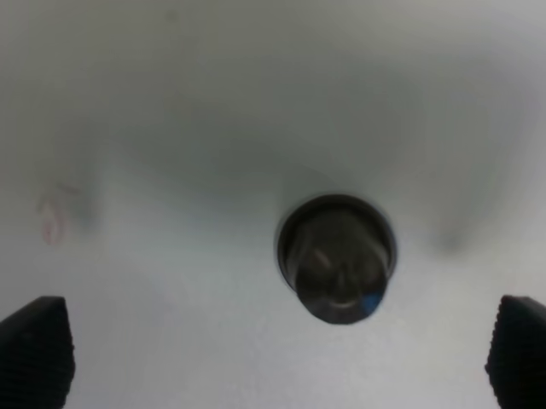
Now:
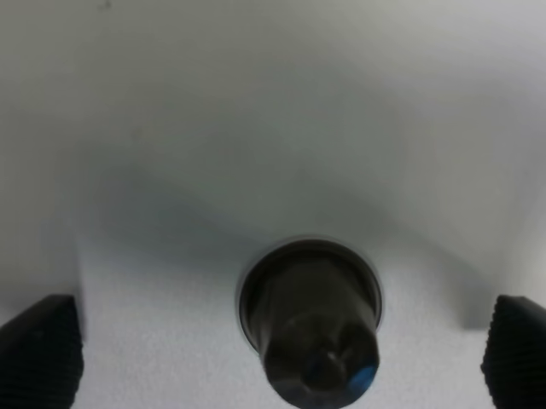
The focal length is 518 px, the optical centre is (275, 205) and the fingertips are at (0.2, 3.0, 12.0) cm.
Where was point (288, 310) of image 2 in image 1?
[313, 243]
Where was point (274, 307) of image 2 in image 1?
[303, 244]
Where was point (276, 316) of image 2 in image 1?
[304, 249]
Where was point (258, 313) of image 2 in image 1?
[292, 253]
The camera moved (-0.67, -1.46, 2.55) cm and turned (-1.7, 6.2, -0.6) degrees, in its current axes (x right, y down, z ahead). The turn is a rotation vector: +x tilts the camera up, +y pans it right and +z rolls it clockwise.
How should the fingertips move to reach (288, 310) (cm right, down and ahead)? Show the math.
In image 1: (313, 243)
Lens distortion: small
With the camera's turn undone = (313, 243) rotated by (1.7, -6.2, 0.6) degrees = (257, 228)
Parallax in y = 228 - 310 = -82 px
Pixels from centre = 228 - 205 = 23 px
Depth = (focal length * move down - pixels from centre * move ahead) / parallax = (518 * (-1.46) - 23 * 2.55) / (-82) = (-756.28 - 58.65) / (-82) = -814.93 / (-82) = 9.9 cm
Right of the camera = (x - centre x) * depth / focal length = (288 - 275) * 9.9 / 518 = 0.2 cm
Down from the camera = (y - centre y) * depth / focal length = (310 - 205) * 9.9 / 518 = 2.0 cm
Offset = (right, down, depth) - fingertips = (0.2, 2.0, 9.9) - (0.2, 3.0, 12.0) = (0.0, -1.0, -2.1) cm
Would closing now pinch that exact spot? maybe
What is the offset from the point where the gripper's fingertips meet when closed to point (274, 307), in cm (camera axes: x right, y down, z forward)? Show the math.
In image 1: (303, 244)
Lens distortion: small
With the camera's turn undone = (303, 244) rotated by (1.7, -6.2, 0.6) degrees = (247, 229)
Parallax in y = 229 - 307 = -78 px
Pixels from centre = 229 - 205 = 24 px
Depth = (focal length * move down - pixels from centre * move ahead) / parallax = (518 * (-1.46) - 24 * 2.55) / (-78) = (-756.28 - 61.2) / (-78) = -817.48 / (-78) = 10.5 cm
Right of the camera = (x - centre x) * depth / focal length = (274 - 275) * 10.5 / 518 = 0.0 cm
Down from the camera = (y - centre y) * depth / focal length = (307 - 205) * 10.5 / 518 = 2.1 cm
Offset = (right, down, depth) - fingertips = (0.0, 2.1, 10.5) - (0.2, 3.0, 12.0) = (-0.2, -0.9, -1.5) cm
Would closing now pinch that exact spot? maybe
